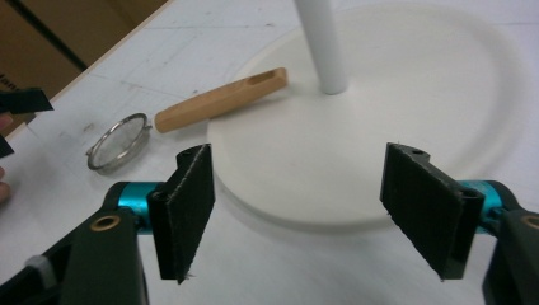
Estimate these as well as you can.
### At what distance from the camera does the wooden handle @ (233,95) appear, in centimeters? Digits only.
20.5

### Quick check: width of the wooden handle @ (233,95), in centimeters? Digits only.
1.8

